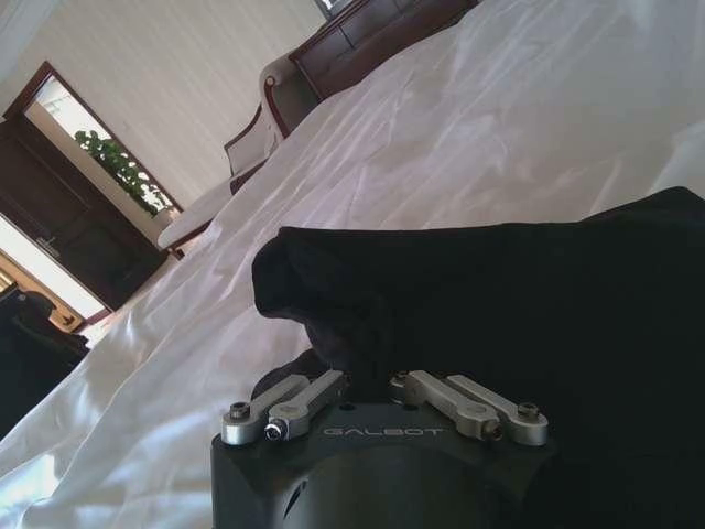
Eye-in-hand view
Looking at pixel <235, 50> and pixel <382, 95>, the one further back is pixel <235, 50>.
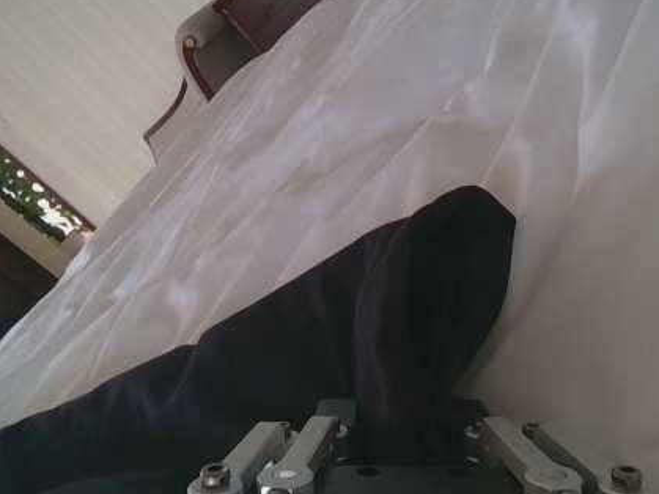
Looking at pixel <68, 194> and pixel <110, 345>, the one further back is pixel <68, 194>.
